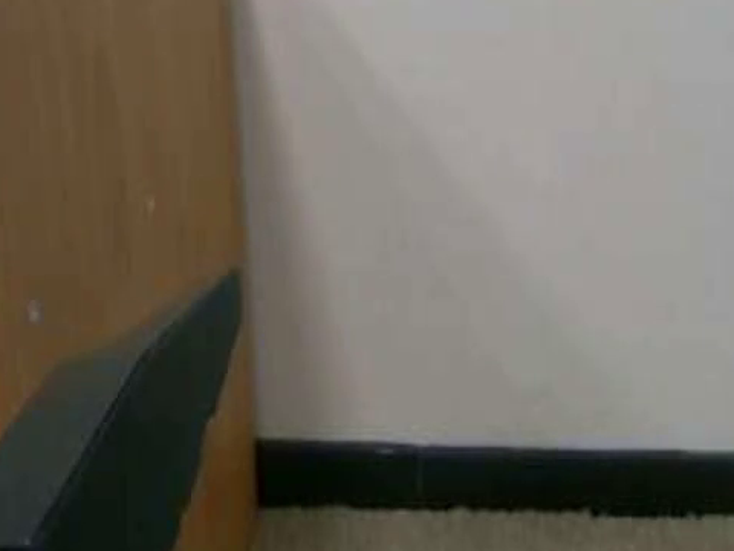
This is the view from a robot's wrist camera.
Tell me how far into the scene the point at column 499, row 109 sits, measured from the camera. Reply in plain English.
The z-distance from the camera to the point at column 499, row 109 is 620 millimeters.
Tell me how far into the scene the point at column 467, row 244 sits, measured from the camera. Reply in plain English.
The z-distance from the camera to the point at column 467, row 244 is 660 millimeters.
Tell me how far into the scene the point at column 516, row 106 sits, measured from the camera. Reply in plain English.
The z-distance from the camera to the point at column 516, row 106 is 617 millimeters.
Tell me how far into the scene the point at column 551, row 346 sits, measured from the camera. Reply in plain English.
The z-distance from the camera to the point at column 551, row 346 is 679 millimeters.
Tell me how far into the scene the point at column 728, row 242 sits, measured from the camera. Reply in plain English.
The z-distance from the camera to the point at column 728, row 242 is 624 millimeters.
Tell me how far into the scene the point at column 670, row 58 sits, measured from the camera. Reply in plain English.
The z-distance from the camera to the point at column 670, row 58 is 584 millimeters.
